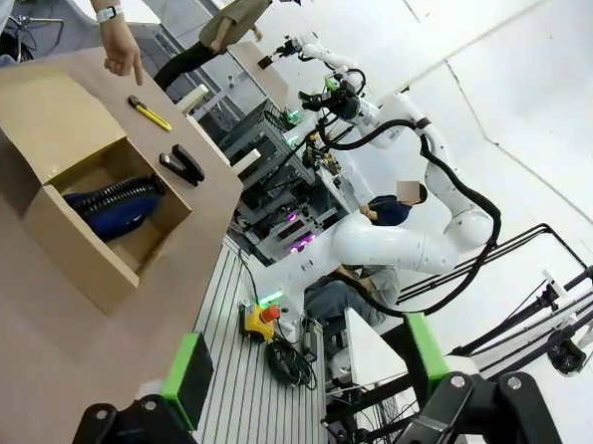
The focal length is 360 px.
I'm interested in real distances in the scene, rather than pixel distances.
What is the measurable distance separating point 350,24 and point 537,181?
263.8cm

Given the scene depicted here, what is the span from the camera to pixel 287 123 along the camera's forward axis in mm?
2756

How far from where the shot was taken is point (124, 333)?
0.457 metres

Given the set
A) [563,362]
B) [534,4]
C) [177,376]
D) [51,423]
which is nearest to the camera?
[177,376]

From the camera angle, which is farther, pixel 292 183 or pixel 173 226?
pixel 292 183

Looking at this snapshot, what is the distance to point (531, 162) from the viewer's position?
3373mm

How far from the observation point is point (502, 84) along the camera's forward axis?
385.0 centimetres

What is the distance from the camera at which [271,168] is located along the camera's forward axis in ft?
8.215

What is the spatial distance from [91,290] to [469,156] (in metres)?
4.628

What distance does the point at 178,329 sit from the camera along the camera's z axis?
55.9 centimetres

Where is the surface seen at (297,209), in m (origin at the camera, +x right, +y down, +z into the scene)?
(0.008, -0.099, 2.871)

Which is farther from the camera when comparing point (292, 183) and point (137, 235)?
point (292, 183)

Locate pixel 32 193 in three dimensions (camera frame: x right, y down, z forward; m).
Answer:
(-0.385, -0.043, 0.427)

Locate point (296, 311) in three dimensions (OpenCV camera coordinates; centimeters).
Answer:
(0.0, 27.0, 107.1)

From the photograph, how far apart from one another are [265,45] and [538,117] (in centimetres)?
351.7

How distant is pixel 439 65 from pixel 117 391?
14.566 ft

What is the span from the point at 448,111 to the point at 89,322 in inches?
178.25

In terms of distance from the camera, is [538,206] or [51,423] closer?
[51,423]

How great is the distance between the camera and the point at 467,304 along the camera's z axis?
2.623 metres

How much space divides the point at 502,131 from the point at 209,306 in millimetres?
4582

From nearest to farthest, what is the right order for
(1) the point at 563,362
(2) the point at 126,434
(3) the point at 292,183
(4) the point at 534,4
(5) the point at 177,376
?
(2) the point at 126,434 → (5) the point at 177,376 → (1) the point at 563,362 → (3) the point at 292,183 → (4) the point at 534,4

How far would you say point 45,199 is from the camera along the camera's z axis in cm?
37.0

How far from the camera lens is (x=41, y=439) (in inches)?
10.37
